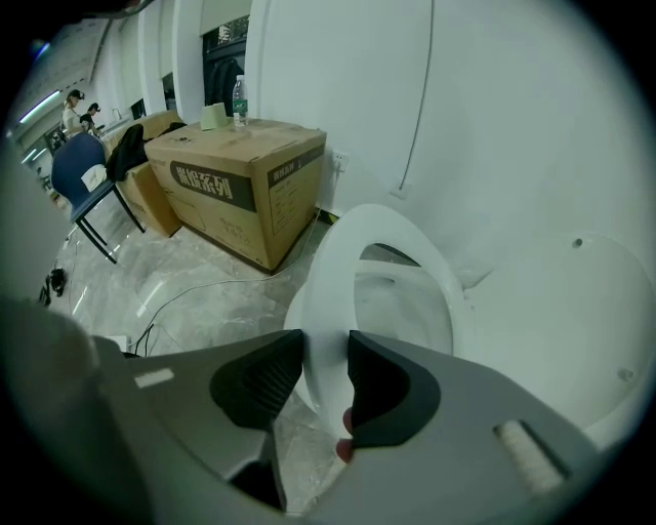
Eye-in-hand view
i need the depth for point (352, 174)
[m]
It's about 0.729 m away.
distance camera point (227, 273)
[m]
That's 0.680 m.
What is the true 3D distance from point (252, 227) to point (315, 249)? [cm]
roughly 43.8 cm
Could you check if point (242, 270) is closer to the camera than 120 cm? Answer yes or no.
yes
